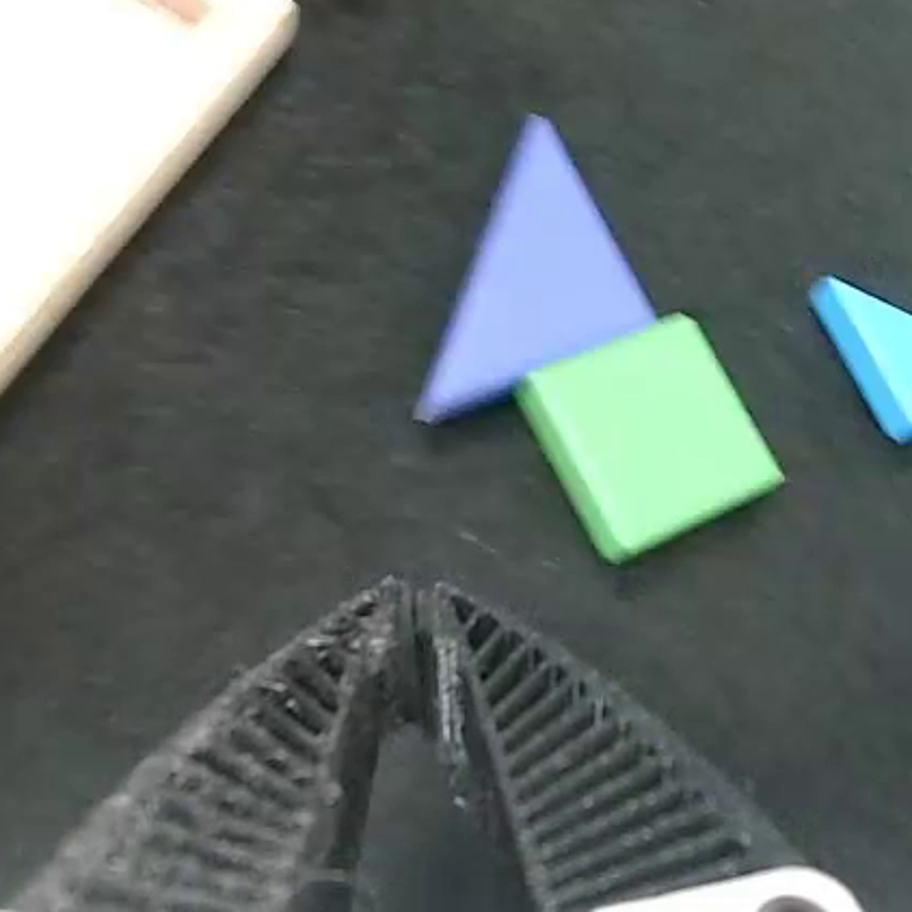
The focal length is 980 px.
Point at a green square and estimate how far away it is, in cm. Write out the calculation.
Position in the image: (649, 433)
Edge pixels: (604, 345), (695, 527)
Size in the image = √((695 - 604)² + (527 - 345)²) = 203 px
Real size ≈ 3.6 cm
Depth = focal length · real size / size in the image = 980 · 3.6 / 203 = 17.4 cm
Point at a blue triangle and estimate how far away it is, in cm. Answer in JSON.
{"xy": [908, 366], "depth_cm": 19.4}
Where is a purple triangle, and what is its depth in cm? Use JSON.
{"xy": [534, 271], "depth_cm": 17.8}
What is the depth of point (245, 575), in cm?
15.5
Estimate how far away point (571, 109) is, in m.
0.200
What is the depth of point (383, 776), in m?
0.150
